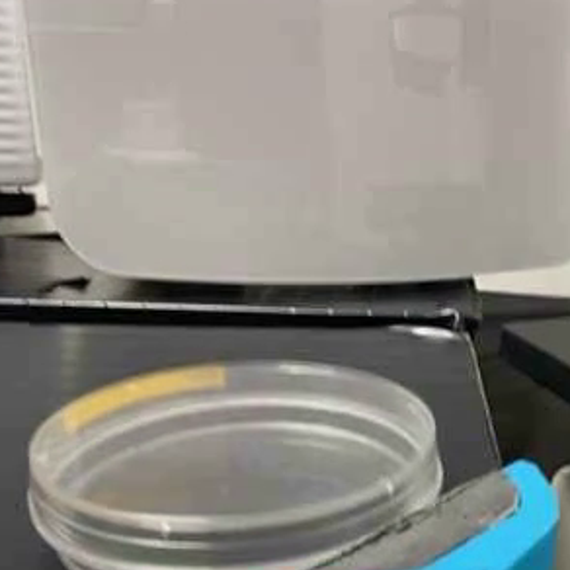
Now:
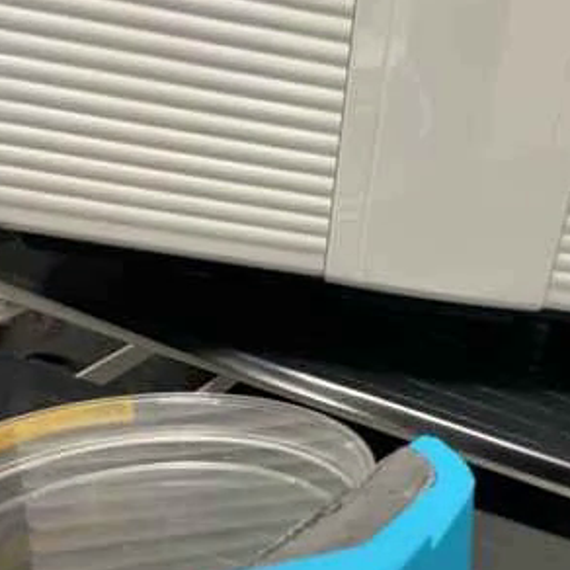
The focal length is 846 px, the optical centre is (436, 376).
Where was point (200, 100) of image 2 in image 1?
out of view
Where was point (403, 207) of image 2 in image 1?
out of view
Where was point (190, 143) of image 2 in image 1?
out of view
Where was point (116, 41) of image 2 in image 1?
out of view
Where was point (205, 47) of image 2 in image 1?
out of view
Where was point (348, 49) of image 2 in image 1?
out of view
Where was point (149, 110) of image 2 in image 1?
out of view
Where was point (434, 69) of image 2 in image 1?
out of view
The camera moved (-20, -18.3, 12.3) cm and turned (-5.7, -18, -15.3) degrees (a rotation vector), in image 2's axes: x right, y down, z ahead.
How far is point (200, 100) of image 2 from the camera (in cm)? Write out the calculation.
Same point in image 1: out of view, so can't triangulate
Depth ≈ 31.1 cm
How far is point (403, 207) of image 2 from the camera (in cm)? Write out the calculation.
Same point in image 1: out of view, so can't triangulate
Depth ≈ 33.4 cm
